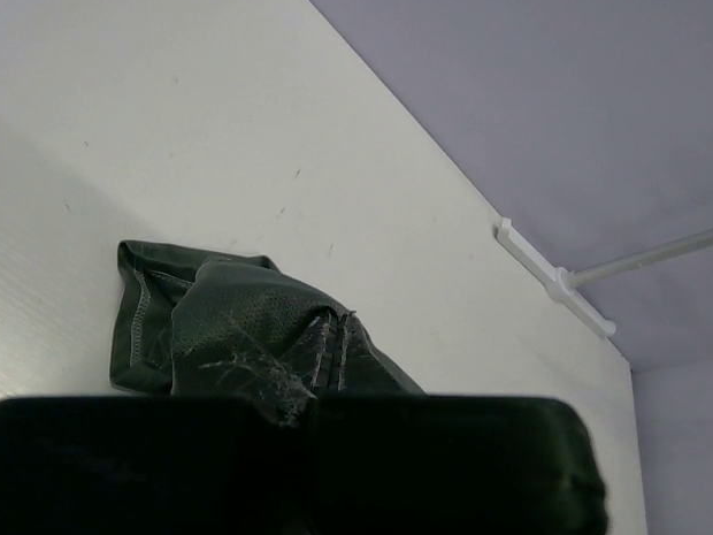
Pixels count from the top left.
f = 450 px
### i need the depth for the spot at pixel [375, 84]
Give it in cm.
64.0cm

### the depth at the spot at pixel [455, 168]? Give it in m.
0.713m

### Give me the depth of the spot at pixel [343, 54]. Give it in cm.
61.0cm

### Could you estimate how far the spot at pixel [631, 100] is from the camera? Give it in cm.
58.3cm

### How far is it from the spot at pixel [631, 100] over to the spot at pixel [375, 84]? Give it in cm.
33.8cm

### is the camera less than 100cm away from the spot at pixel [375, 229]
Yes

